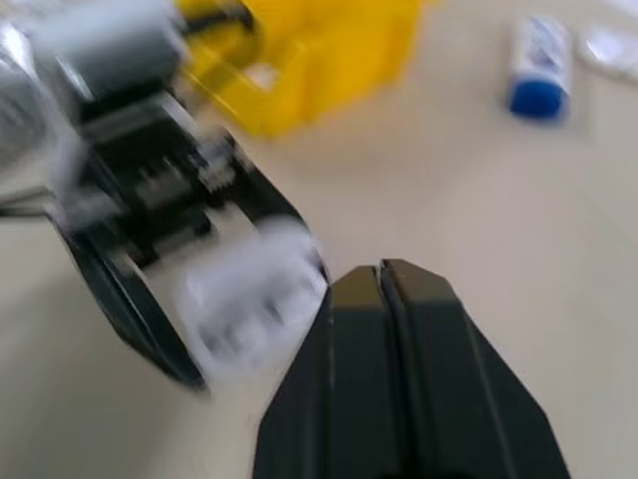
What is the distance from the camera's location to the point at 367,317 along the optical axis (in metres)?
0.07

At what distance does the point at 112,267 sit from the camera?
22.6 cm

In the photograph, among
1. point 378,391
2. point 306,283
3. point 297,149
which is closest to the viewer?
point 378,391

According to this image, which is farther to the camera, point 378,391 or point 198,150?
point 198,150

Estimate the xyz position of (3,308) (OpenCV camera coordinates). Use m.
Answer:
(-0.161, 0.035, 0.318)

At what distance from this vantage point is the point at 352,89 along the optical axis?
44.7 centimetres

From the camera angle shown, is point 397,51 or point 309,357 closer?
point 309,357

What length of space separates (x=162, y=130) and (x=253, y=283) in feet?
0.24

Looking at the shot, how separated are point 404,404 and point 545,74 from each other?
1.558 feet

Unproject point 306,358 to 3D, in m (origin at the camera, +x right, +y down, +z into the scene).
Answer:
(-0.001, 0.014, 0.071)

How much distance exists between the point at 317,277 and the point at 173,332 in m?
0.05

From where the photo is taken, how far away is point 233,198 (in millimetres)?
245

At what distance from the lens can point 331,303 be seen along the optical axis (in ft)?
0.25

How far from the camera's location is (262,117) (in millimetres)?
391

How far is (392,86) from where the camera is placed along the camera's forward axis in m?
0.49

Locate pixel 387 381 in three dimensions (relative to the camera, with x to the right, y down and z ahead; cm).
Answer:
(0.7, 1.5, 6.5)

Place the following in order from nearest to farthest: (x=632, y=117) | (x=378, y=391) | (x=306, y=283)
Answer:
1. (x=378, y=391)
2. (x=306, y=283)
3. (x=632, y=117)

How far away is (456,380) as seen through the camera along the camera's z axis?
0.07m

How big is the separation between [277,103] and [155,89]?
6.63 inches

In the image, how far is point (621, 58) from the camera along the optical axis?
539 mm

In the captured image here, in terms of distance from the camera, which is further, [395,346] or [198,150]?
[198,150]

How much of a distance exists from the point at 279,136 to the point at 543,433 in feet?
1.25

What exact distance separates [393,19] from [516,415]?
396mm
